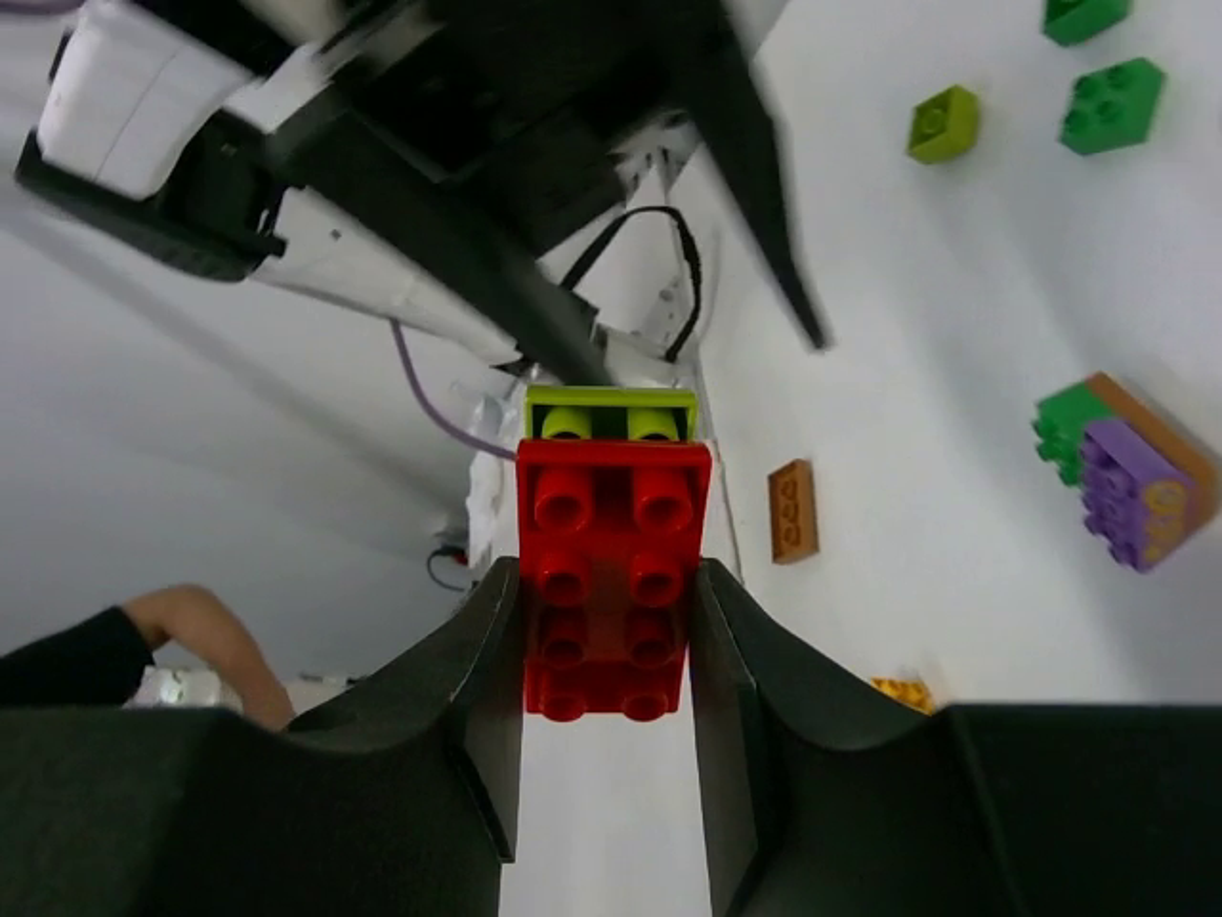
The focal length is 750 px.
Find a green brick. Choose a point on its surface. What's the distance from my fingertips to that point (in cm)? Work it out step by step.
Where the fingertips would meet: at (610, 577), depth ~ 14.9 cm
Green brick: at (1114, 104), depth ~ 33.2 cm
Ahead = object depth - fingertip depth = 33.2 - 14.9 = 18.3 cm
Right of the fingertips ~ 22.2 cm
Down from the fingertips ~ -18.4 cm
Total distance = sqrt(ahead**2 + right**2 + down**2) = sqrt(18.3**2 + 22.2**2 + (-18.4)**2) = 34.2 cm
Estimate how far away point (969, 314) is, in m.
0.41
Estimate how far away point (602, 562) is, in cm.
13.3
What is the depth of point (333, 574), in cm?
159.9
